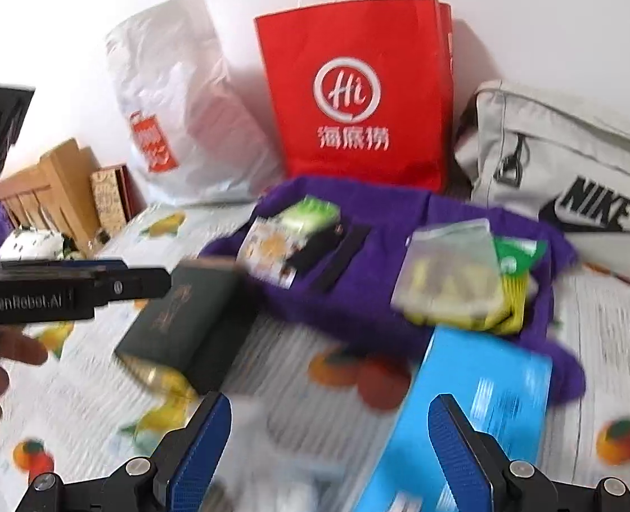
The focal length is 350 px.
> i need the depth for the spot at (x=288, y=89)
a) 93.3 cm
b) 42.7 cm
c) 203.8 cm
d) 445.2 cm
b) 42.7 cm
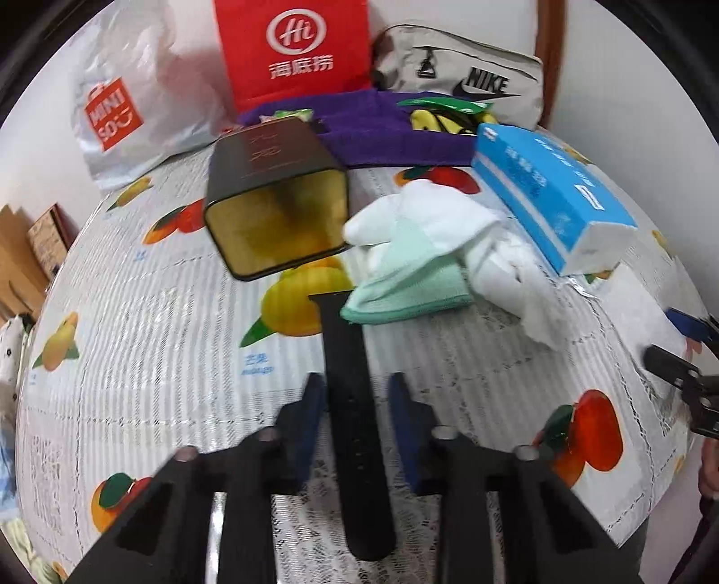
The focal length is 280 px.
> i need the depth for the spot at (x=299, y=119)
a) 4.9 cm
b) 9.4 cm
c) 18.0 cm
c) 18.0 cm
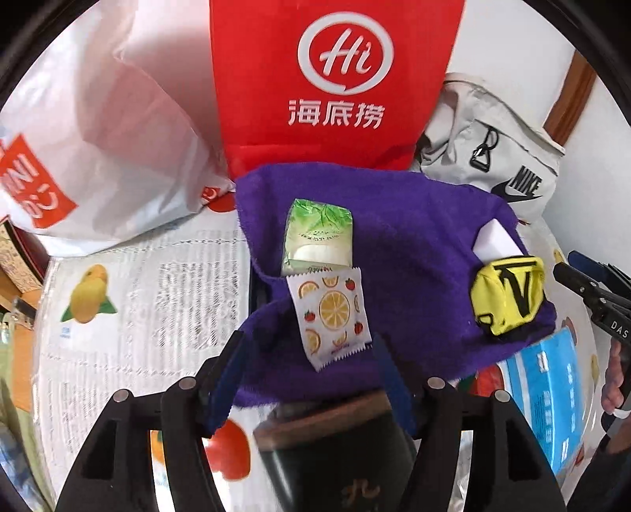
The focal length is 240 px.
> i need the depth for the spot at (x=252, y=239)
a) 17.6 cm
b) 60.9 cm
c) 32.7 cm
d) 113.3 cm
a) 17.6 cm
